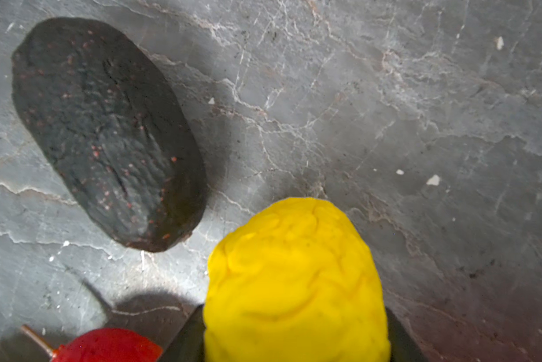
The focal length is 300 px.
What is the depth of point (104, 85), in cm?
10.5
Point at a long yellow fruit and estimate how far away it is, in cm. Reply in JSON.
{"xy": [315, 334], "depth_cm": 6.7}
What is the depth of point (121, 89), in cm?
10.7
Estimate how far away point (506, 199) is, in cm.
13.8
